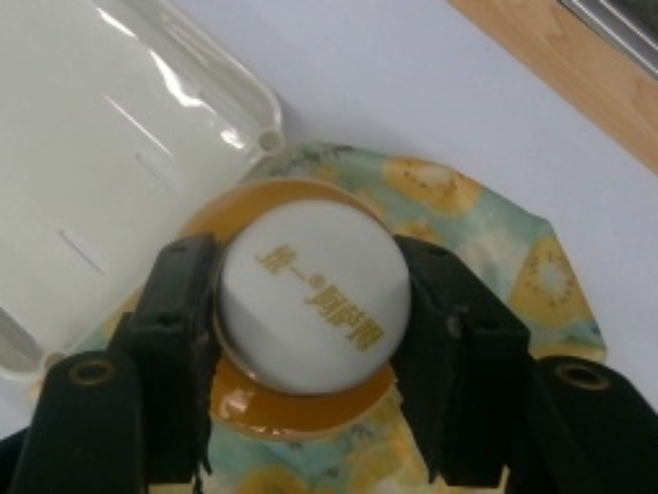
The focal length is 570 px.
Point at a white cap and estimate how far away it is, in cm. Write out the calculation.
Location: (313, 300)
Edges: (314, 201), (314, 393)
Span in the image = 393 − 201 = 192 px
Physical span ≈ 3.2 cm
Depth = focal length × physical span ÷ span in the image = 570 × 3.2 ÷ 192 = 9.5 cm
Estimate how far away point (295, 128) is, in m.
0.350
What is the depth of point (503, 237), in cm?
25.6
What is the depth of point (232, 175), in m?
0.341
